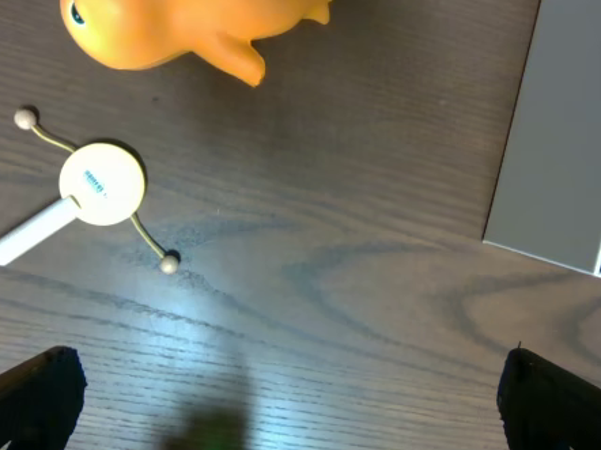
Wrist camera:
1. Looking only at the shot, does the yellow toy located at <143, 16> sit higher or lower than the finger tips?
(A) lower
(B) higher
B
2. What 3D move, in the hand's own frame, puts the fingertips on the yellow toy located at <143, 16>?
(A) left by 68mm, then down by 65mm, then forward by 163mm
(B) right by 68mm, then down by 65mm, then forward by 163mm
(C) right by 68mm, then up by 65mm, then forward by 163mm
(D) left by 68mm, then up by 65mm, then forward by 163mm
D
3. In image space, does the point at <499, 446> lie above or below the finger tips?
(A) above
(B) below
B
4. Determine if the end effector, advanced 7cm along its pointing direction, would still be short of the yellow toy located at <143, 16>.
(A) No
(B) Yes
B
